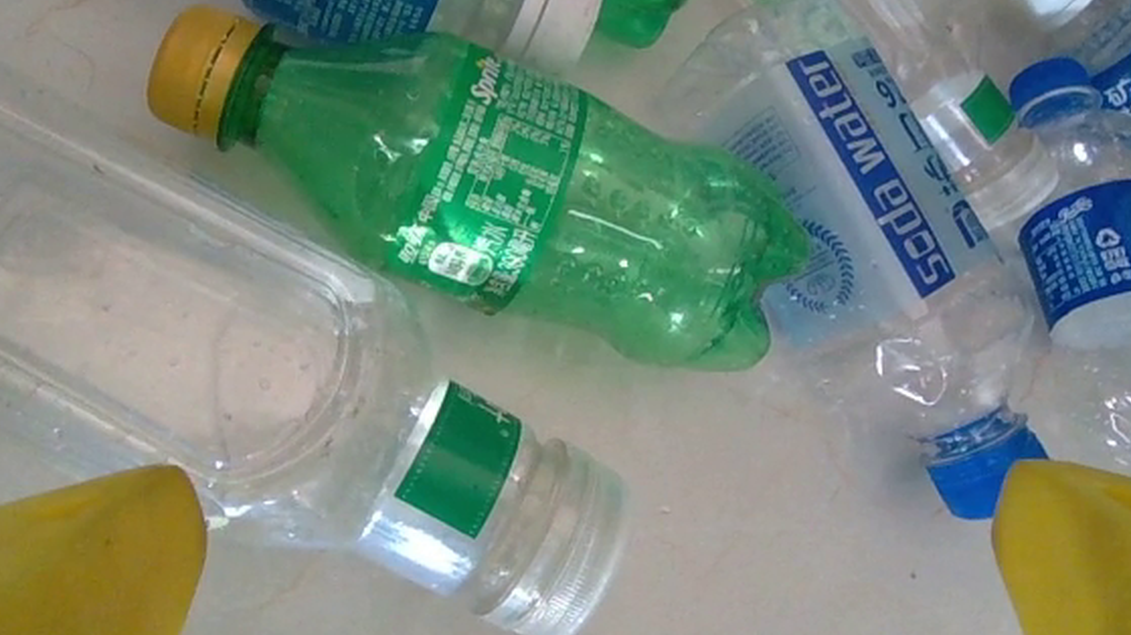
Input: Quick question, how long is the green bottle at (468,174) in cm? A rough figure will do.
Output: Somewhere around 15 cm.
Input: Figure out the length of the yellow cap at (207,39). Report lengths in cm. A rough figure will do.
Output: Around 3 cm long.
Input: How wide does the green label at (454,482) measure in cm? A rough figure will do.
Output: About 2 cm.
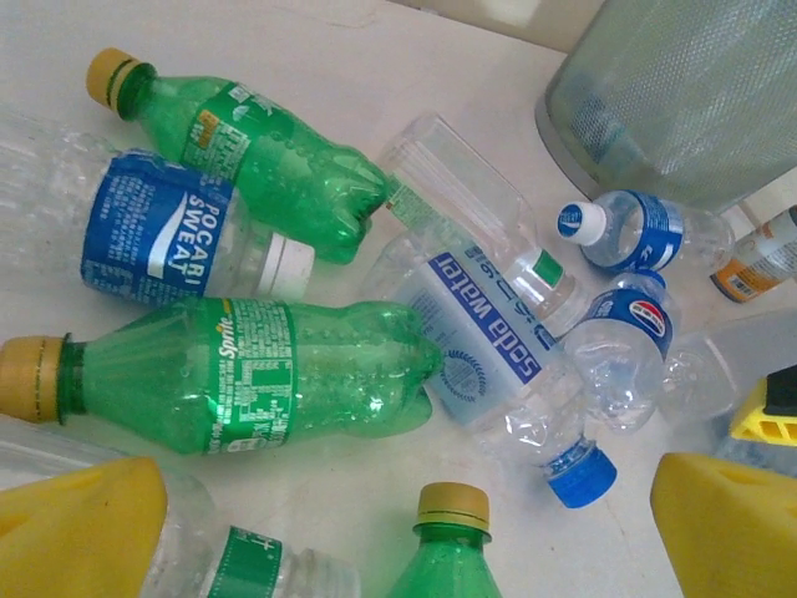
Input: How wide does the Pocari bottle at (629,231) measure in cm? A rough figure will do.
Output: About 6 cm.
